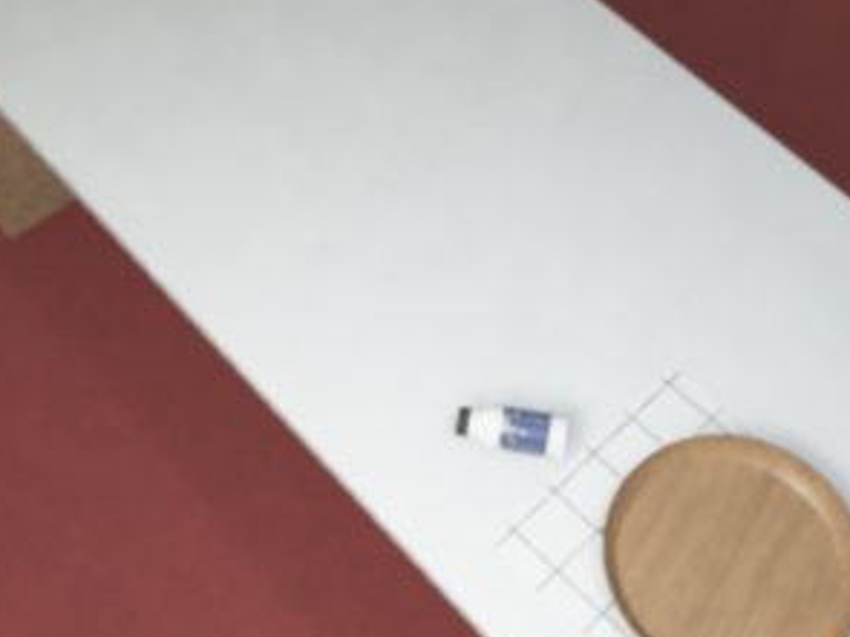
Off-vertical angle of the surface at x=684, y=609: 90°
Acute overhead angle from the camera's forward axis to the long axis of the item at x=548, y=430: 79°
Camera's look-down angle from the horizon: 58°
